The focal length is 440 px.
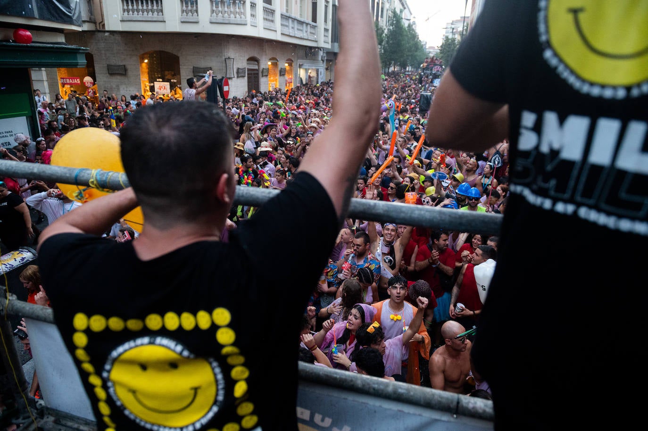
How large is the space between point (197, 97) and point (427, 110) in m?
11.5

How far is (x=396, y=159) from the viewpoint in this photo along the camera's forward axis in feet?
34.4

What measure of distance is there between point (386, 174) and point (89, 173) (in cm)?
817

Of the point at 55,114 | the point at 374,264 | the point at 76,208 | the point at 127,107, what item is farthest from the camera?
the point at 127,107

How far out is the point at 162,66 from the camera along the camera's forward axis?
2727 cm

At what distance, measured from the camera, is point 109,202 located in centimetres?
146

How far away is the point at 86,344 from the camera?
117cm

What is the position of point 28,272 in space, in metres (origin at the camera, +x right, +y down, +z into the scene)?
(-3.24, 0.63, 4.85)

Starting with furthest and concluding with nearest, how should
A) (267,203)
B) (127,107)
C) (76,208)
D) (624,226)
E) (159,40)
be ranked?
(159,40), (127,107), (76,208), (267,203), (624,226)

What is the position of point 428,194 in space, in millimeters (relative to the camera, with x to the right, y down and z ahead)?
(2020, -413, 8539)

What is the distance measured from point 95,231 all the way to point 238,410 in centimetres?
73

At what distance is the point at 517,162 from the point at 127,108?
22243 mm

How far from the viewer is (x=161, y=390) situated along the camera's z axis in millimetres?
1150

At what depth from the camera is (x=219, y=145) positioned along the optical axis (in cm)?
111

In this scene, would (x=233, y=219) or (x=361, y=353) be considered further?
(x=233, y=219)

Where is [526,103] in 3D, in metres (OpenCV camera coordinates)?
(0.39, -0.22, 0.86)

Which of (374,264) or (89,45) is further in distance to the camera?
(89,45)

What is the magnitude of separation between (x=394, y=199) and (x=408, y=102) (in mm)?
23688

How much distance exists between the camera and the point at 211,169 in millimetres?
1104

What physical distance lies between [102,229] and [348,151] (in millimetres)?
867

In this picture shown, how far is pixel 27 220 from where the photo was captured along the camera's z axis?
7.25m

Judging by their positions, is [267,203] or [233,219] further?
[233,219]

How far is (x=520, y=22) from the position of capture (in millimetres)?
867
